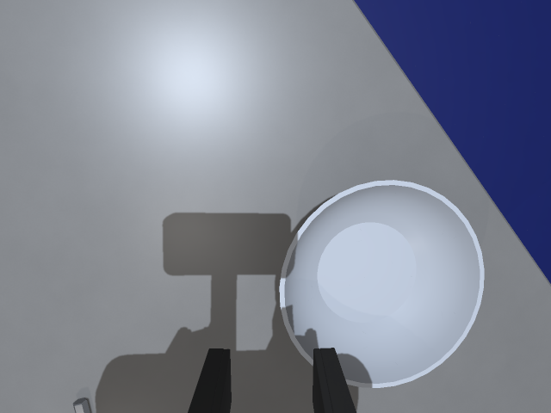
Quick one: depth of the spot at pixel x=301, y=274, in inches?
approx. 11.4 inches
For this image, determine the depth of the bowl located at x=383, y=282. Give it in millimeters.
approx. 308 millimeters
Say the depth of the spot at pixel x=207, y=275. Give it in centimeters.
approx. 29.3 centimeters
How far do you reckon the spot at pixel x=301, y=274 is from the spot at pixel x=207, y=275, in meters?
approx. 0.063 meters
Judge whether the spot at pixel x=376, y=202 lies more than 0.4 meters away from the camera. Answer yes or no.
no
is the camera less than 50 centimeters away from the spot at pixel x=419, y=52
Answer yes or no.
no
